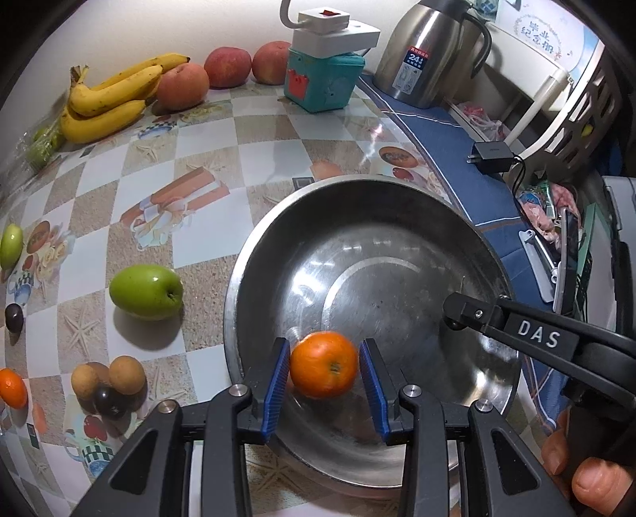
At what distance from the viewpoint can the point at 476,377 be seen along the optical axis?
172mm

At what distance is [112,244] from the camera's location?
0.150 m

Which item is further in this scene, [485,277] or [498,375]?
[485,277]

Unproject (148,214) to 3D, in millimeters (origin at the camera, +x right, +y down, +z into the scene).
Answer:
(-150, -57, 167)

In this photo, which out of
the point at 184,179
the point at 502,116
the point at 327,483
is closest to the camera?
the point at 327,483

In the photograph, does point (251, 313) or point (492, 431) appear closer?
point (492, 431)

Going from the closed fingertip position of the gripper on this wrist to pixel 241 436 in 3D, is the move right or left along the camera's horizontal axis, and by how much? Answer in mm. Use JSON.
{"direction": "left", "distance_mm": 24}

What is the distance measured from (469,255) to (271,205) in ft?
0.611

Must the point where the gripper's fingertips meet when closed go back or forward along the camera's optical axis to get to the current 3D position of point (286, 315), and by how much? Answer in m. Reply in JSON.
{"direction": "forward", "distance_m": 0.032}

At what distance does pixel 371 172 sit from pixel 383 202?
0.190ft

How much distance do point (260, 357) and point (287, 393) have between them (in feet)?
0.097

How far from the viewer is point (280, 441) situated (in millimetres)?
103

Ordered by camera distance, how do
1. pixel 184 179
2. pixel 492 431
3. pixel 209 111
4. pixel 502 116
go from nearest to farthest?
pixel 492 431, pixel 184 179, pixel 209 111, pixel 502 116

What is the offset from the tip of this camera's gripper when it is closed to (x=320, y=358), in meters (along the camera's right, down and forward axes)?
(0.000, 0.002, -0.019)

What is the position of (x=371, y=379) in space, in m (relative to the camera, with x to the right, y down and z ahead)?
(0.019, 0.039, 0.088)

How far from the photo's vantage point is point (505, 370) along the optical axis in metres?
0.156

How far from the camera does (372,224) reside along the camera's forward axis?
0.669 feet

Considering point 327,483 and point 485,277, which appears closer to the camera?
point 327,483

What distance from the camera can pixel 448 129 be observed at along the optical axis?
1.134 ft

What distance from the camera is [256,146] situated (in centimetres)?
21.6

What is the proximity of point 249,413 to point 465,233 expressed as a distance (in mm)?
221

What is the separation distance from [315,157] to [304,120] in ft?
0.252

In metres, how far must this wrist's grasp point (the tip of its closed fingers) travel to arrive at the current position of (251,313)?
0.044

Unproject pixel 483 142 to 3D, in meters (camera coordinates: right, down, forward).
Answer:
(0.262, -0.222, 0.286)

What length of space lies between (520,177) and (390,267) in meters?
0.388

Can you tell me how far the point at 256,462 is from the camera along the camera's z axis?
0.397ft

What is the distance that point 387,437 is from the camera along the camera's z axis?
0.202ft
